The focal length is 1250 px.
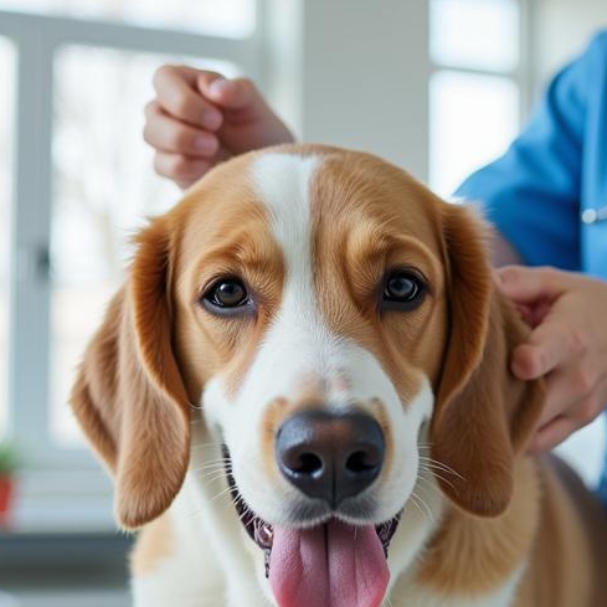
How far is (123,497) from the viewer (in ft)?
3.35

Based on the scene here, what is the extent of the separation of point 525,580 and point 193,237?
0.42 metres

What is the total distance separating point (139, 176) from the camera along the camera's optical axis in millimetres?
4870

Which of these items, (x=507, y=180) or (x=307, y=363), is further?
(x=507, y=180)

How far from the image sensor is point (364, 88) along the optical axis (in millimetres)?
5037

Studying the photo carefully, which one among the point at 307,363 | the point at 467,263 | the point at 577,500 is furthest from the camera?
the point at 577,500

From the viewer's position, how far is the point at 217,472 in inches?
40.0

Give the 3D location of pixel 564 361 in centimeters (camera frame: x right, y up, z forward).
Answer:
(21, -5, 103)

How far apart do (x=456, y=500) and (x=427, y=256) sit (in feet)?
0.68

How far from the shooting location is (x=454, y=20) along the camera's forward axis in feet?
18.3

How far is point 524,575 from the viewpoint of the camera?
1070mm

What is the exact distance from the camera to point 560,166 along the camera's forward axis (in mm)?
1529

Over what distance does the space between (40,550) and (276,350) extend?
2.80 m

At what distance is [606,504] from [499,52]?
4.51 m

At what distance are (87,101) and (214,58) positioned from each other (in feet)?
1.79

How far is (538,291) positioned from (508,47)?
4802mm

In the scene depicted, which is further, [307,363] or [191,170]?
[191,170]

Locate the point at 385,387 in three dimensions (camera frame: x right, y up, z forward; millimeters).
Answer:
(60, -62, 915)

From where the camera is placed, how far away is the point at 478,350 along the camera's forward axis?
1.04m

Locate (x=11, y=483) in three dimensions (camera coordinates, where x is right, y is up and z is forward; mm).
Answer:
(-916, -565, 3895)

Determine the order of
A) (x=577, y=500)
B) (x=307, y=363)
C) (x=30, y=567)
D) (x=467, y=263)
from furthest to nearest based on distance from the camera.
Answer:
(x=30, y=567), (x=577, y=500), (x=467, y=263), (x=307, y=363)

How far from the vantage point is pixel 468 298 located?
109 cm

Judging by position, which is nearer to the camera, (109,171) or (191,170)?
(191,170)
